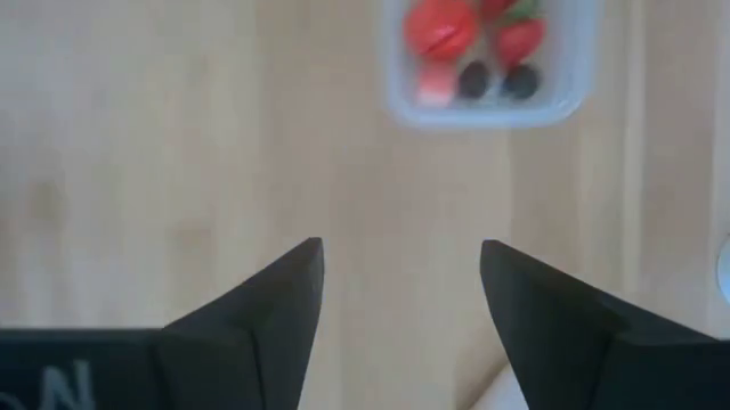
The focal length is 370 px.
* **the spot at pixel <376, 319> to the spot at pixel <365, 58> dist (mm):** 198
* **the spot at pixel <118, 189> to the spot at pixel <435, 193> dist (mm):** 253
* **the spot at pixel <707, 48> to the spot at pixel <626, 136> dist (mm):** 78
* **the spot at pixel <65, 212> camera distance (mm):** 301
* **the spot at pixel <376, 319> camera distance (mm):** 285
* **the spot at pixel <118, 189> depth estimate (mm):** 296
